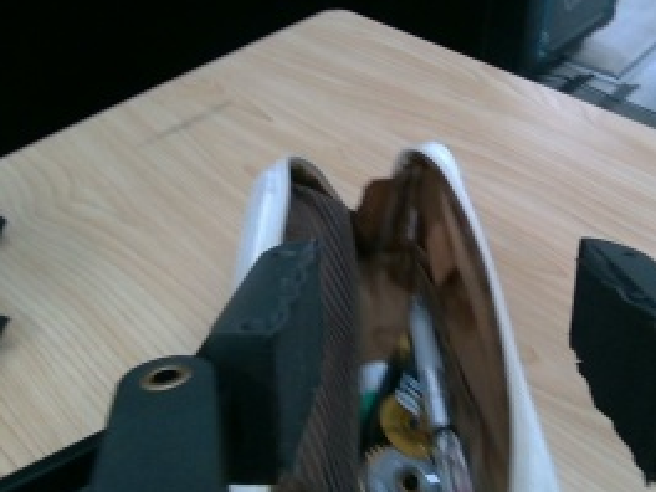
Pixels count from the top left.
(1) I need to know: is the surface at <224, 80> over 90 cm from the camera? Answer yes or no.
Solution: No.
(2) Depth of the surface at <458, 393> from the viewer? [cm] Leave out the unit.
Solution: 21.0
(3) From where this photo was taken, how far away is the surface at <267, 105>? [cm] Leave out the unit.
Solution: 48.0
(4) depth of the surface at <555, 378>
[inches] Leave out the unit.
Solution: 10.6
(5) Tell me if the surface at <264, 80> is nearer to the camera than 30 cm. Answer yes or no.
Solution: No.
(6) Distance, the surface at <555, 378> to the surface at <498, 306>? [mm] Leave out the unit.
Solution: 112
